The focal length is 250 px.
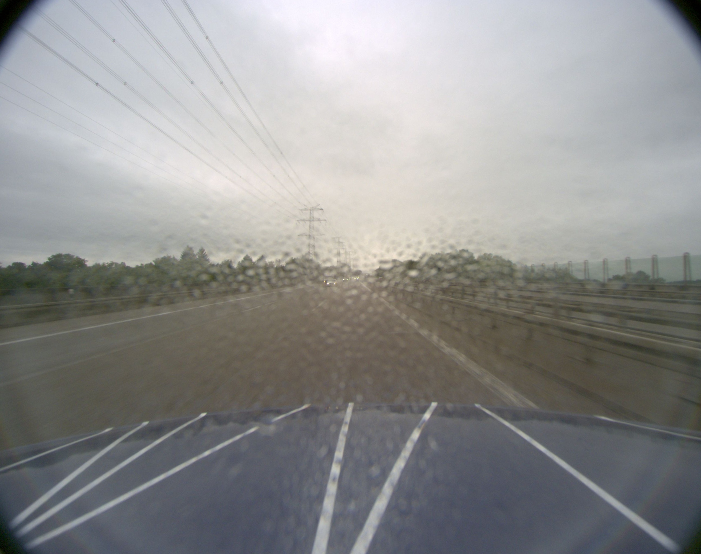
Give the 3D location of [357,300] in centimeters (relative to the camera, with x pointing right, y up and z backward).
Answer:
(41, -144, -1757)

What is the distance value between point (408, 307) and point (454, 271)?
55276mm

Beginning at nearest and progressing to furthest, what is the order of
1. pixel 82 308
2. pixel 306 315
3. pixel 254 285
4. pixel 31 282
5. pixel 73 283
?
1. pixel 306 315
2. pixel 82 308
3. pixel 254 285
4. pixel 31 282
5. pixel 73 283

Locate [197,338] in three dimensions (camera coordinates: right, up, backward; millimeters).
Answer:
(-4693, -1775, -7457)

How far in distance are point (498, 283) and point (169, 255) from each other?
81797mm

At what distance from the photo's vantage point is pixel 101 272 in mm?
78440

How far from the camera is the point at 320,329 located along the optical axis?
8.02 m

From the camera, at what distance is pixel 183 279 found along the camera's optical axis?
60866 mm

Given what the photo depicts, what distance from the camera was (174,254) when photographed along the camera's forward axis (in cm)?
7033

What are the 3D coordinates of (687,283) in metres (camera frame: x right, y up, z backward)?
(25.57, -0.27, -18.75)

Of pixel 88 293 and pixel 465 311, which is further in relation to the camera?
pixel 88 293

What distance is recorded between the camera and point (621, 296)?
2199 centimetres

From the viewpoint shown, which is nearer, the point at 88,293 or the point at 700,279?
the point at 88,293

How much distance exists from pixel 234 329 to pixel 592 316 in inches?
403

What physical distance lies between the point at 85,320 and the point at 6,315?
2.26 m

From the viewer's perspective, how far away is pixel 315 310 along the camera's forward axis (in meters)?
13.0

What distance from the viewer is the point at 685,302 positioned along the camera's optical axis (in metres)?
17.3

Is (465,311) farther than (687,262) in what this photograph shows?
No

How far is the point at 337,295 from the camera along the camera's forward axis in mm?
22594

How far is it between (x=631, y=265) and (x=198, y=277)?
7312 centimetres

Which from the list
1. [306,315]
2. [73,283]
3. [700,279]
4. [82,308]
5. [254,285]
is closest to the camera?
[306,315]

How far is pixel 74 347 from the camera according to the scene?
6804mm

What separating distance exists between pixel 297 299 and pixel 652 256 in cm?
3017
